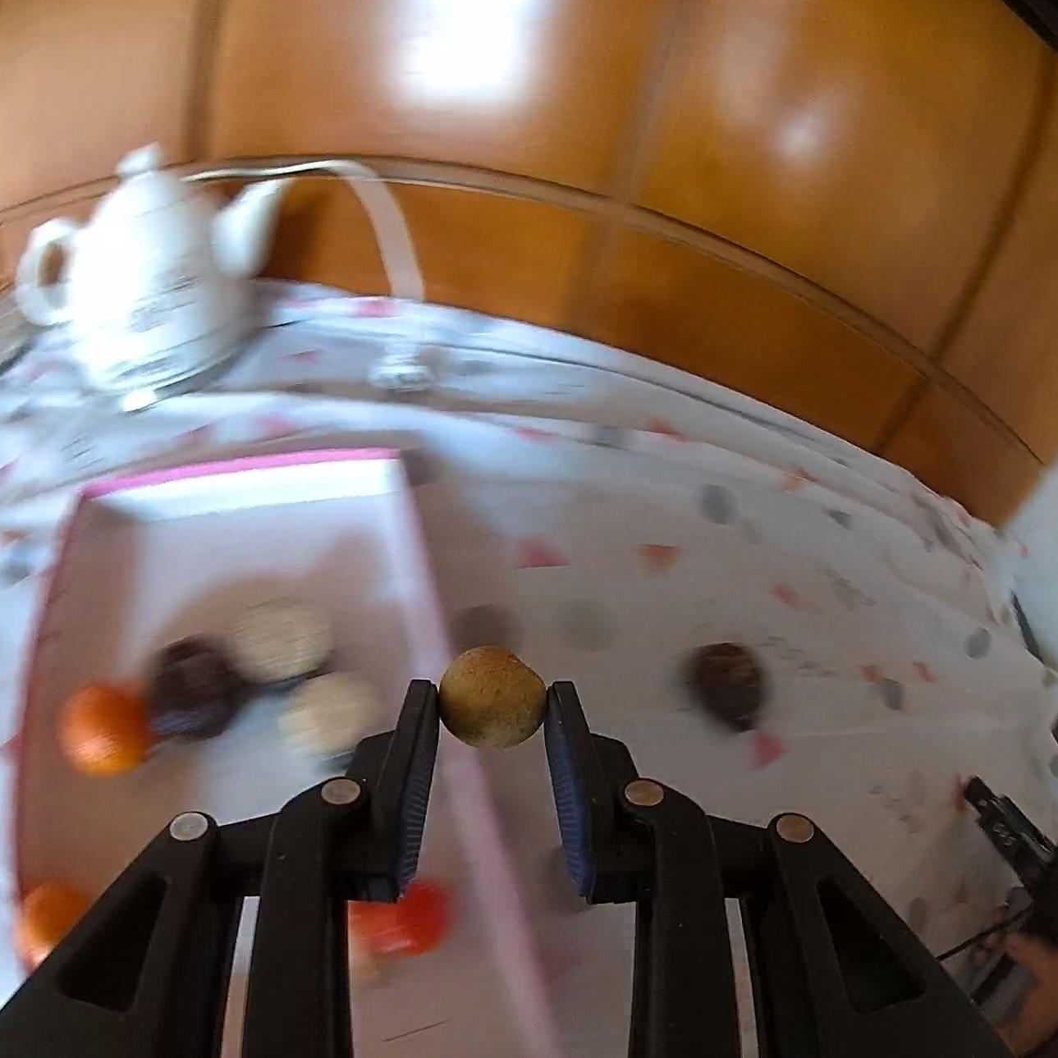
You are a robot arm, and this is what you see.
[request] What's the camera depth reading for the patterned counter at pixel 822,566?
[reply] approximately 0.341 meters
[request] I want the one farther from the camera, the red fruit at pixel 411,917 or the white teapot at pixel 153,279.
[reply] the white teapot
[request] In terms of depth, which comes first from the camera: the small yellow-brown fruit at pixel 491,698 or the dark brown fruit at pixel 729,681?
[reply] the small yellow-brown fruit
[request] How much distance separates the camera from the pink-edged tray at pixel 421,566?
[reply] approximately 0.221 meters
